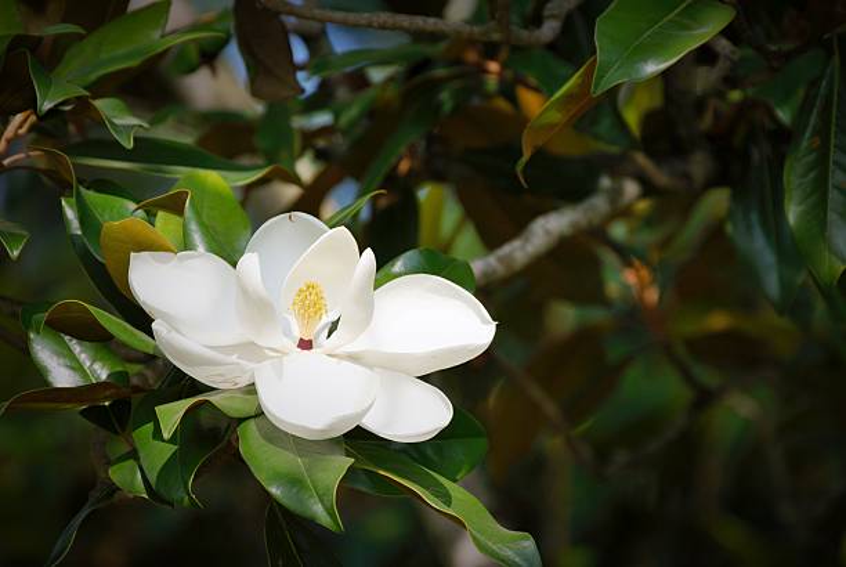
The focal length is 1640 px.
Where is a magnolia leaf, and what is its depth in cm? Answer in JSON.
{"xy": [559, 112], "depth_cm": 96.2}
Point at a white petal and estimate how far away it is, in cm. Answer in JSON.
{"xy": [422, 327], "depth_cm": 90.0}
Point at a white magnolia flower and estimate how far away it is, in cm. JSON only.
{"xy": [300, 338], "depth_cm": 89.6}
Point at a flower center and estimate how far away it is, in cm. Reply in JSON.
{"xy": [308, 311], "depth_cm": 89.8}
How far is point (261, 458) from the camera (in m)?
0.849
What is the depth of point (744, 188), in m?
1.221
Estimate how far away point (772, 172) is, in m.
1.200
